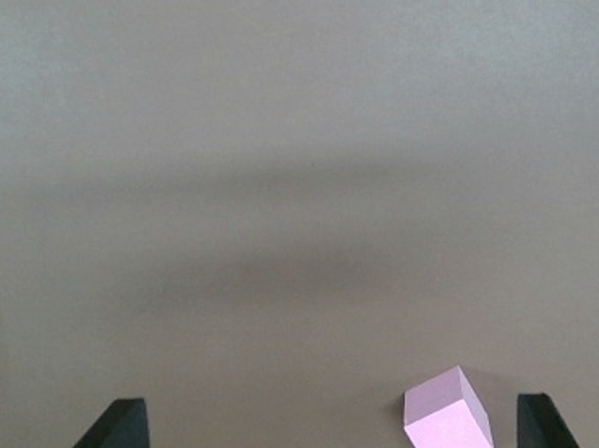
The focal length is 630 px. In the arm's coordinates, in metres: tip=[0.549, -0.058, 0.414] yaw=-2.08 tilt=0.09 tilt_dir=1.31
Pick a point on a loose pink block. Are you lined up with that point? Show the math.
Loose pink block: pixel (449, 424)
Spot straight below the gripper: (398, 178)
Error right in the picture ≈ 0.044 m
Error up in the picture ≈ -0.209 m
Picture right, in the arm's axes = (cos(yaw), sin(yaw)) = (cos(-2.08), sin(-2.08)) = (-0.487, -0.873)
Picture up, in the arm's axes = (-sin(yaw), cos(yaw)) = (0.873, -0.487)
Move = error right × picture right + error up × picture up = 0.044 × (-0.487, -0.873) + (-0.209) × (0.873, -0.487) = (-0.204, 0.063) m
Goal = tip + move = (0.549, -0.058) + (-0.204, 0.063) = (0.345, 0.005) m
Length of the move = √((-0.204)² + 0.063²) = 0.214 m
Lined up (within 0.02 m)? 0.214 ≥ 0.02, so no
